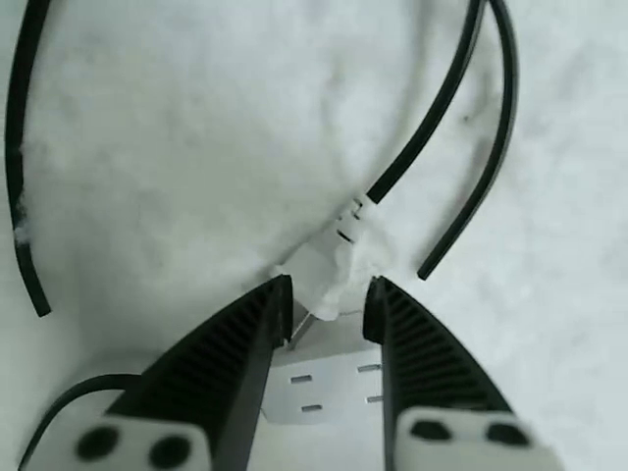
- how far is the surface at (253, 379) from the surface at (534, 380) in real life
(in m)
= 0.104
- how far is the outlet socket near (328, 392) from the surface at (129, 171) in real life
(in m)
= 0.097
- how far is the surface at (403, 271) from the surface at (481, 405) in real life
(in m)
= 0.063
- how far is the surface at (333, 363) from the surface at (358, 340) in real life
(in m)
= 0.011
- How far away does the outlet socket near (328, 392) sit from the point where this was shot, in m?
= 0.150
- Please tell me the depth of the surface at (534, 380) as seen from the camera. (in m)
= 0.152
